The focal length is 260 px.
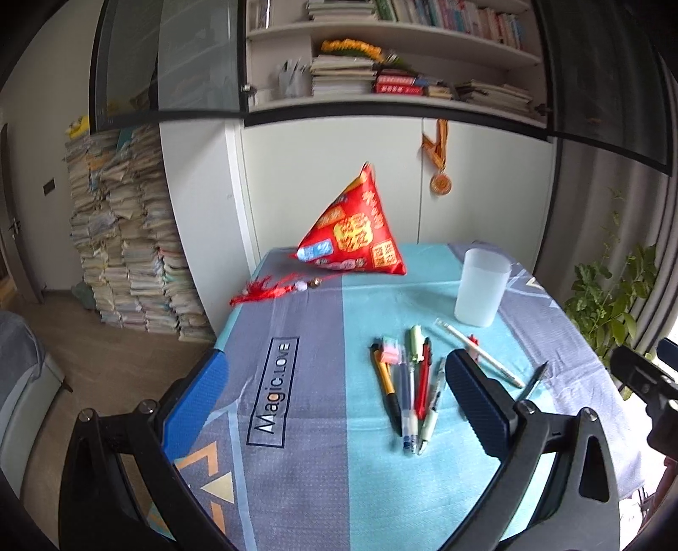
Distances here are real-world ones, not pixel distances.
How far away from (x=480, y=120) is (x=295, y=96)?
56.6 cm

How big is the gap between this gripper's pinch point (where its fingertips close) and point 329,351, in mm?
207

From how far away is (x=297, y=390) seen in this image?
0.28 meters

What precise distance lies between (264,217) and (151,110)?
0.51 m

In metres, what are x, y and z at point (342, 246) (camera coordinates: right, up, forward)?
(0.004, 0.050, 0.432)

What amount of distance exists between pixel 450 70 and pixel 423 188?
23.82 inches

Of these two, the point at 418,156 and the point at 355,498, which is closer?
the point at 355,498

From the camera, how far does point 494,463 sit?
0.559ft

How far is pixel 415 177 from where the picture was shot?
2.314 feet

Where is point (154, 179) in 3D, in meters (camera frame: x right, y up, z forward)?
(-0.658, 0.344, 0.700)

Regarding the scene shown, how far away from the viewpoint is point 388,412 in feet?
0.80

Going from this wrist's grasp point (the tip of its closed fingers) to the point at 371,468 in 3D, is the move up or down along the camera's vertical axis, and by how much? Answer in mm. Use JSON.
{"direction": "down", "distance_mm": 142}

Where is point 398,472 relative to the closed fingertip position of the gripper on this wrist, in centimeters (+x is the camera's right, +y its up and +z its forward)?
(5.3, -14.5, 5.4)

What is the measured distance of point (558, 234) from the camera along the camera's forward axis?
73.6 cm

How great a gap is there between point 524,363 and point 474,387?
0.29 metres

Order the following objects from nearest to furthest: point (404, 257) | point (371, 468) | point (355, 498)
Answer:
1. point (355, 498)
2. point (371, 468)
3. point (404, 257)

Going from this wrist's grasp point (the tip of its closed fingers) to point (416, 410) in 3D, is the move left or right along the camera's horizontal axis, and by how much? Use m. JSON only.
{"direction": "right", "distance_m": 0.079}

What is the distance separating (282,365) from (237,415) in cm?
8.8

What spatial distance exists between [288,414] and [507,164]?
0.89 meters

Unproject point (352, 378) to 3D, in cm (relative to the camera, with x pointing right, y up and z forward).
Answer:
(1.4, -11.9, 28.9)

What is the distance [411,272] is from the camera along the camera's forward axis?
0.49m

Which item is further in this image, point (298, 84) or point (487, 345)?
point (298, 84)

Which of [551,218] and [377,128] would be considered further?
[551,218]

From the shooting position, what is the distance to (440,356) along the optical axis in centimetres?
30.7

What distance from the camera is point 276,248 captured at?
0.61 meters

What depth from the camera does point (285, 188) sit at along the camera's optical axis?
28.67 inches

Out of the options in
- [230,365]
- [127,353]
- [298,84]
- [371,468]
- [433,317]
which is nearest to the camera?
[371,468]
